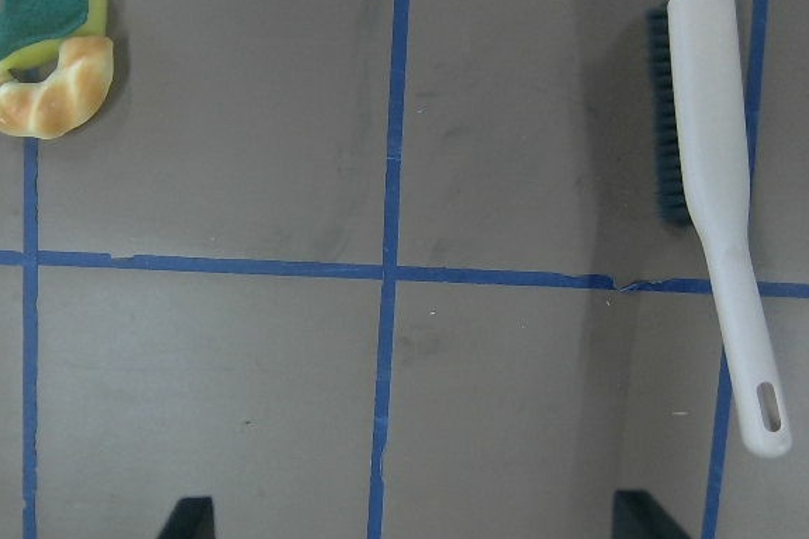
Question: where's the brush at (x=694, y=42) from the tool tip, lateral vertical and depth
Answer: Right by 182 mm; up by 172 mm; forward by 236 mm.

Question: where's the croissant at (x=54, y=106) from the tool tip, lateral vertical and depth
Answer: Left by 207 mm; up by 139 mm; forward by 264 mm.

